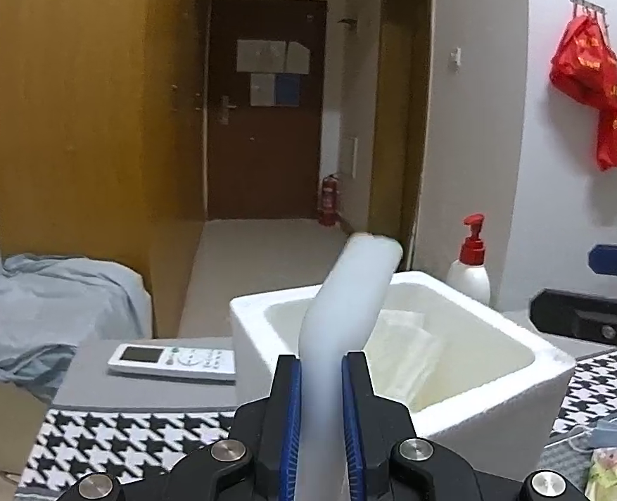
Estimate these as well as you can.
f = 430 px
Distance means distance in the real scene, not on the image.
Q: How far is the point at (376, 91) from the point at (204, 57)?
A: The Euclidean distance from the point at (376, 91) to the point at (204, 57) measures 1.57 m.
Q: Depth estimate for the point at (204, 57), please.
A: The distance from the camera to the point at (204, 57) is 3.38 m.
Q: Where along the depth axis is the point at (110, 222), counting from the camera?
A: From where the picture was taken, the point at (110, 222) is about 1.34 m away.
